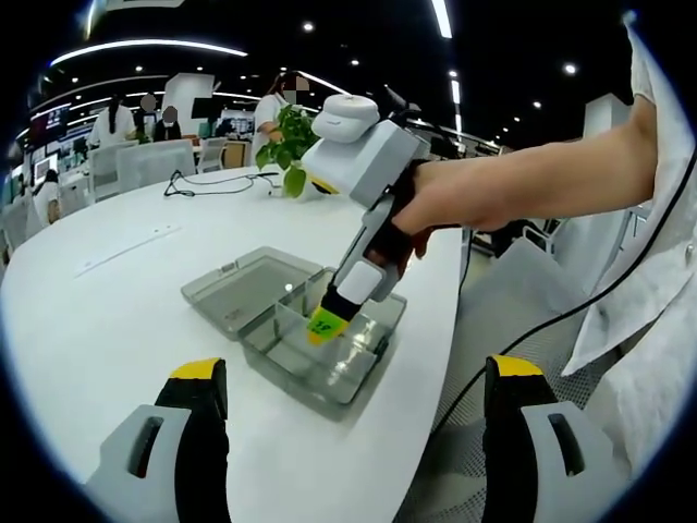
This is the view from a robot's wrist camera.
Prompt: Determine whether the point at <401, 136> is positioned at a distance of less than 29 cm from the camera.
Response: yes

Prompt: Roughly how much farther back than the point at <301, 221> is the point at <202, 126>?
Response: 191.5 cm

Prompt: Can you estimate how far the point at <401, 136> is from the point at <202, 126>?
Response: 380.3 cm

